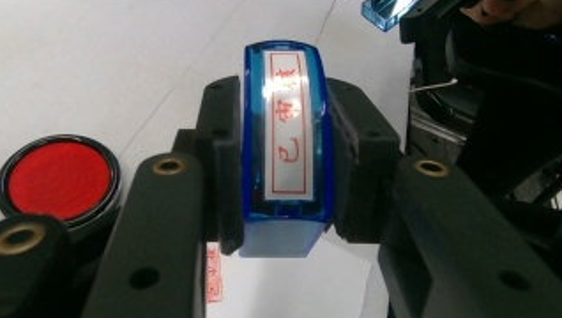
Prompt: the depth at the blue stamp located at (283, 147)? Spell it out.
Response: Ten centimetres

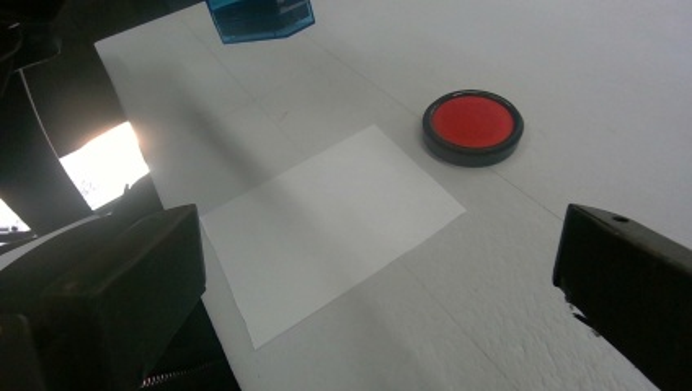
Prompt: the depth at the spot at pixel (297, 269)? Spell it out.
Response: Twenty-one centimetres

